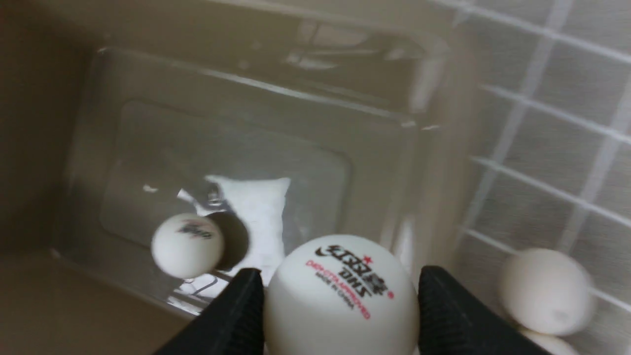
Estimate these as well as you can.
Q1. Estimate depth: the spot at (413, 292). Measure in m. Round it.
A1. roughly 0.11 m

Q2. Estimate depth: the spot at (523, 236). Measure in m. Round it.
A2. roughly 0.25 m

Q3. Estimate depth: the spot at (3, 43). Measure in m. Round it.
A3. roughly 0.26 m

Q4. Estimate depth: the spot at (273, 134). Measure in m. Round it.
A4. roughly 0.29 m

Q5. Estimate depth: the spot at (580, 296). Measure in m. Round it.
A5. roughly 0.21 m

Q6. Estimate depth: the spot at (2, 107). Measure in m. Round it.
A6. roughly 0.27 m

